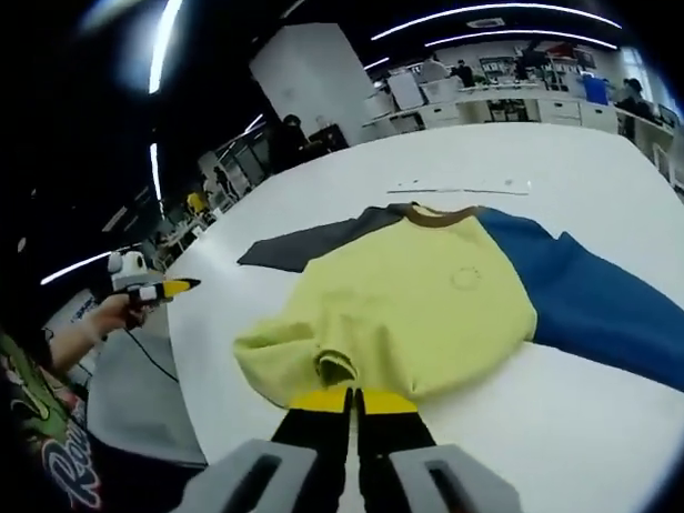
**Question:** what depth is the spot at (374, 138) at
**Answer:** Depth: 271.4 cm.

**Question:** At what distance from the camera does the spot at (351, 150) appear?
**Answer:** Estimated at 111.1 cm.

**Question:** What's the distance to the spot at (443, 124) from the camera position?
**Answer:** Around 178.6 cm.

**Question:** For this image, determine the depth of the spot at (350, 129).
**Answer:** Roughly 253.7 cm.

